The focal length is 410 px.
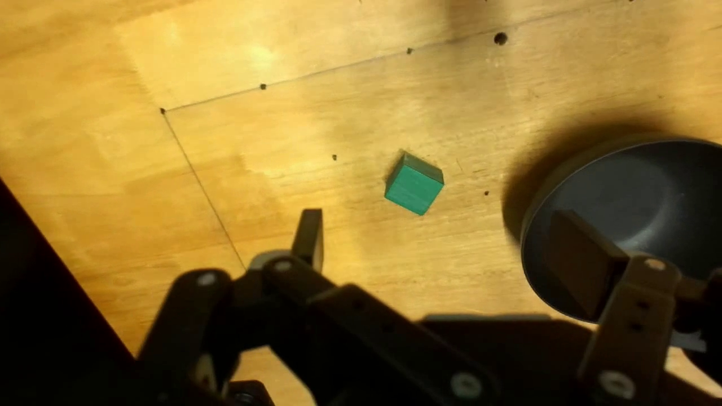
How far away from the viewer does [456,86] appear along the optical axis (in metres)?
0.374

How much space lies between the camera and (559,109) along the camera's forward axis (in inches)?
14.73

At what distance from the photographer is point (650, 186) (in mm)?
394

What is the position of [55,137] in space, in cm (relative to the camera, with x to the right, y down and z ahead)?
(-32.9, -7.2, 44.3)

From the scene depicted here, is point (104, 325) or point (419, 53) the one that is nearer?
point (419, 53)

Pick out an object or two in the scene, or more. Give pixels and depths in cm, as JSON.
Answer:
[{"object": "black bowl", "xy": [648, 198], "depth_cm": 39.9}, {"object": "wooden tabletop", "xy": [361, 107], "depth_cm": 39.3}]

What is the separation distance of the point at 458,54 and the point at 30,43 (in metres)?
0.405

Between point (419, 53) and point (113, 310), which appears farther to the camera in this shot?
point (113, 310)

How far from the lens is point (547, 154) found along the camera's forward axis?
394 mm

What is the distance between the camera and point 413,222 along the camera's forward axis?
445 millimetres

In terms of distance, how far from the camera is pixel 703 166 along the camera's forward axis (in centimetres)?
35.5

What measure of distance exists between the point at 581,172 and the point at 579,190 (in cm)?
2.0

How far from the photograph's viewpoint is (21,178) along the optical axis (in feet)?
1.549

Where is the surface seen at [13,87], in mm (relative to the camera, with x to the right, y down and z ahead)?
(-356, -120, 422)

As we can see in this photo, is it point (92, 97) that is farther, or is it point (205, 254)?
point (205, 254)

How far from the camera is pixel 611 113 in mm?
371

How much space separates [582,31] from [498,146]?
116 millimetres

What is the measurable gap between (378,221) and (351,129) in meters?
0.106
